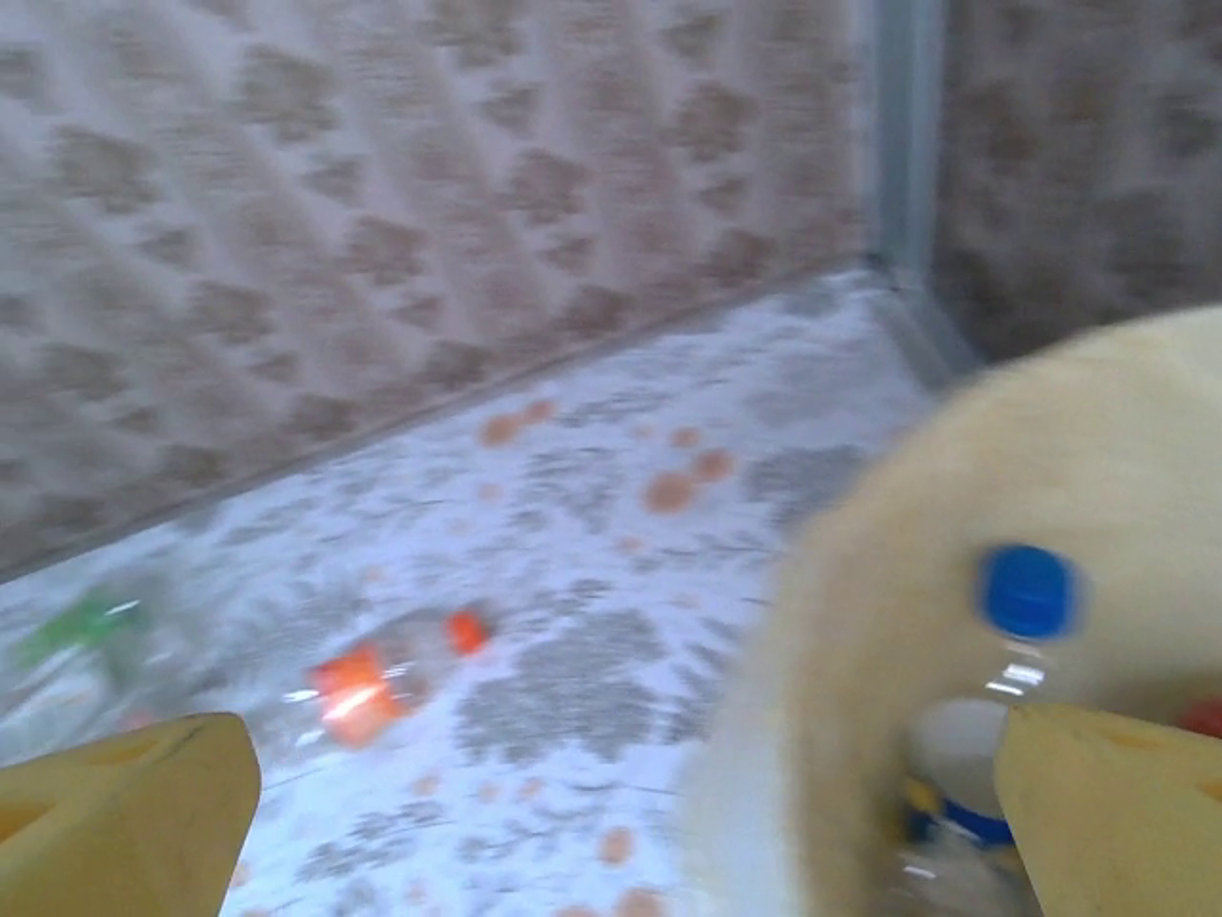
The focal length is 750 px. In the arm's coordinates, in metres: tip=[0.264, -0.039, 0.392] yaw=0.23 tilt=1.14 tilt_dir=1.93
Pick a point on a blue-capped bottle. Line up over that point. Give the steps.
Blue-capped bottle: at (1020, 631)
Where the gripper would land: (734, 869)
Error right in the picture ≈ 0.091 m
Error up in the picture ≈ 0.077 m
Picture right, in the arm's axes = (cos(yaw), sin(yaw)) = (cos(0.23), sin(0.23)) = (0.974, 0.228)
Picture up, in the arm's axes = (-sin(yaw), cos(yaw)) = (-0.228, 0.974)
Move = error right · picture right + error up · picture up = 0.091 · (0.974, 0.228) + 0.077 · (-0.228, 0.974) = (0.071, 0.096) m
Goal = tip + move = (0.264, -0.039) + (0.071, 0.096) = (0.335, 0.057) m
Length of the move = √(0.071² + 0.096²) = 0.119 m
Lined up before the move (within 0.02 m)? 0.119 ≥ 0.02, so no
